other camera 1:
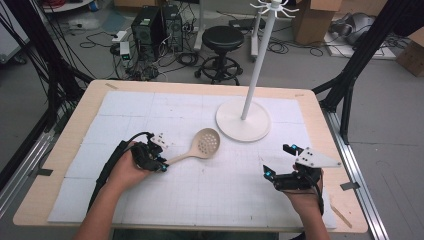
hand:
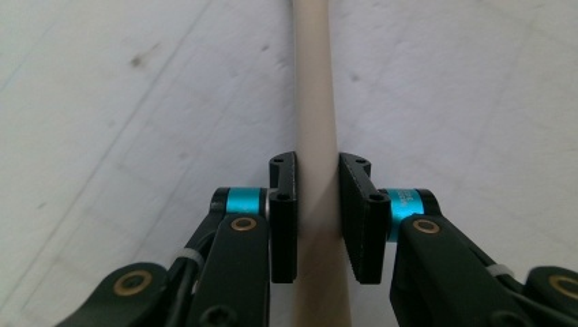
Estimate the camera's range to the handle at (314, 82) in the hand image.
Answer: ~3.7 inches
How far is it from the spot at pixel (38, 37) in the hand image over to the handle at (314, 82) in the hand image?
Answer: ~4.6 inches
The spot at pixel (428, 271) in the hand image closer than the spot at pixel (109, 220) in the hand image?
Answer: Yes
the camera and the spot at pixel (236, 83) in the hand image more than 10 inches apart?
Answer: No
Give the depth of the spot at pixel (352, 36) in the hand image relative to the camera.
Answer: ~4.9 inches
